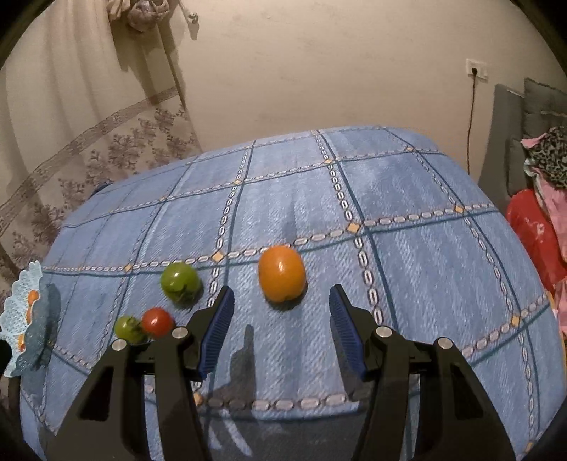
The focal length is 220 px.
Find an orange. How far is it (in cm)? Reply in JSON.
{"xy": [282, 276], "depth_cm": 14.0}
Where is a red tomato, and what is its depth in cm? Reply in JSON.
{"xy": [158, 322], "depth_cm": 13.8}
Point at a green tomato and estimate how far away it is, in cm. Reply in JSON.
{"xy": [127, 327], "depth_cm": 13.3}
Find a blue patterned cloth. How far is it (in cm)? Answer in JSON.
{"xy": [381, 215], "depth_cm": 18.4}
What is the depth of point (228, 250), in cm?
20.2
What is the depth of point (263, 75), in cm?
76.0
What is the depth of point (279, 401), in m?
0.10
